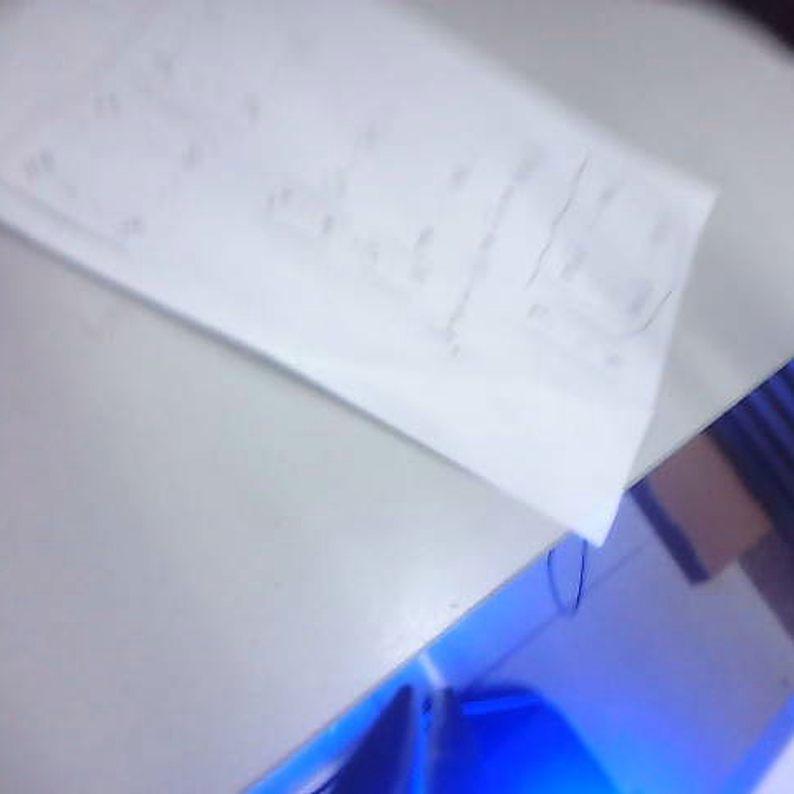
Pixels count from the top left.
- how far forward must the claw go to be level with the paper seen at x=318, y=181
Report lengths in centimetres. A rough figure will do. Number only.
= 25
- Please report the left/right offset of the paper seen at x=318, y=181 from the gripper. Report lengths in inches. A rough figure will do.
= 3 to the left
